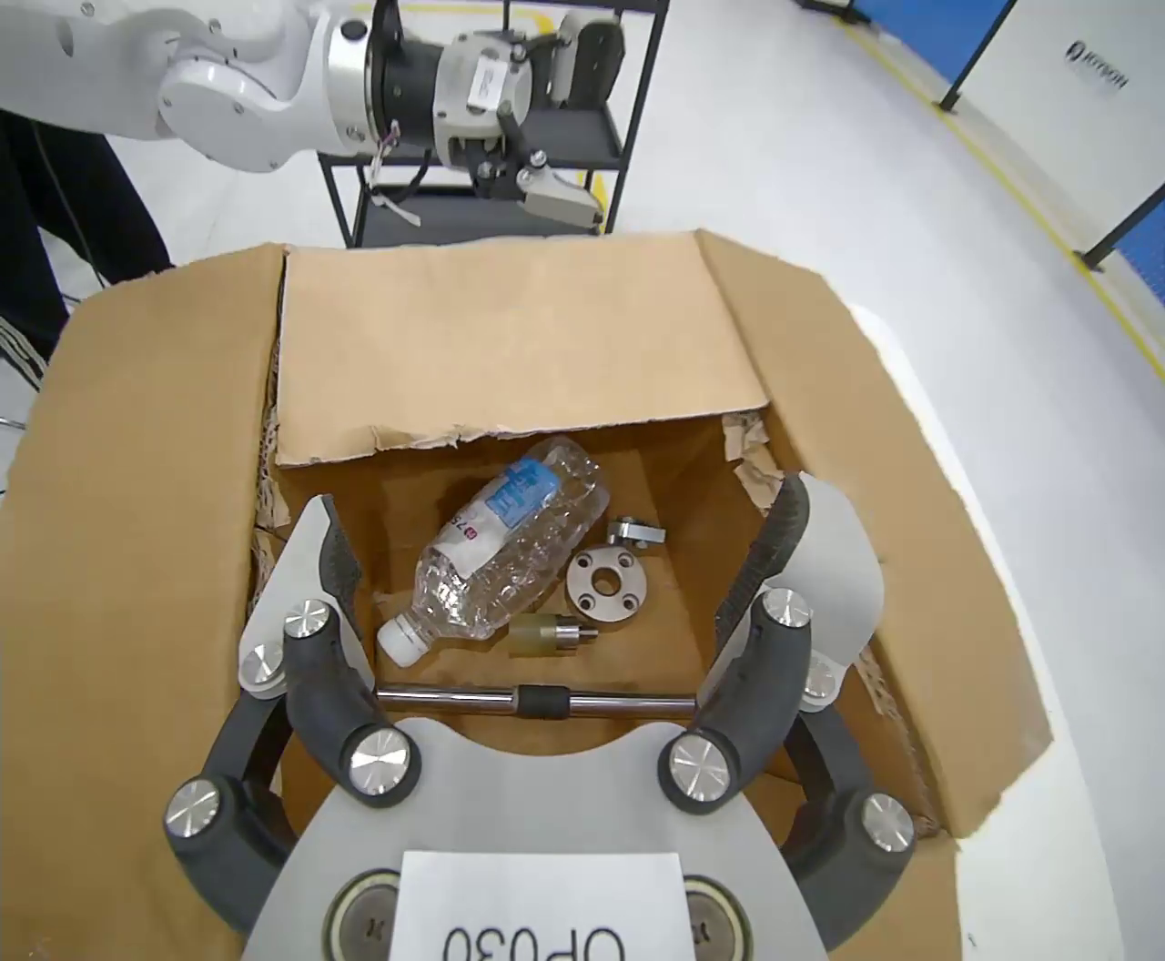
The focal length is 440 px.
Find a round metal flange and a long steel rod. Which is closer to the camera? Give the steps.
Round metal flange: pixel (602, 584), depth ≈ 31.8 cm
Long steel rod: pixel (539, 702), depth ≈ 27.1 cm
Comparison: 27.1 < 31.8
Closer to the camera: long steel rod
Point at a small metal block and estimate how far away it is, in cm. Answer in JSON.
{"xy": [637, 531], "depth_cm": 32.5}
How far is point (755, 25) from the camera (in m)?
2.327
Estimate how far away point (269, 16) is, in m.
0.217
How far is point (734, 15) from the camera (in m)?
2.357
